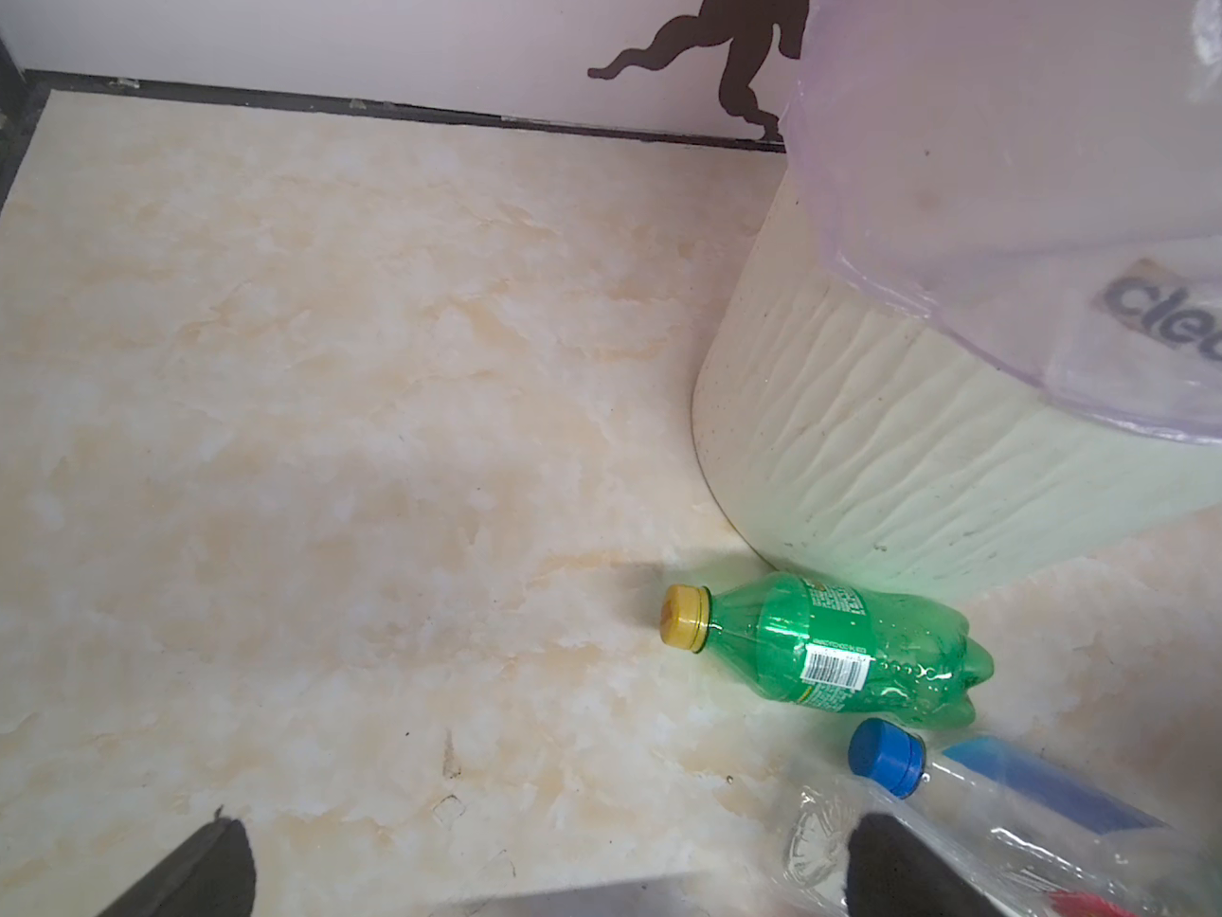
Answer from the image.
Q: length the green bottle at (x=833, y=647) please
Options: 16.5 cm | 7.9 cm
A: 16.5 cm
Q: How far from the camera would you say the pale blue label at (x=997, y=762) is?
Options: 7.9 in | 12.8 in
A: 12.8 in
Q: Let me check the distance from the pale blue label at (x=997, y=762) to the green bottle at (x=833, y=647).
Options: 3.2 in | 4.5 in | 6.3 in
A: 4.5 in
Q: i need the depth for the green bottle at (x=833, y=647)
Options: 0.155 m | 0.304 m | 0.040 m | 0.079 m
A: 0.304 m
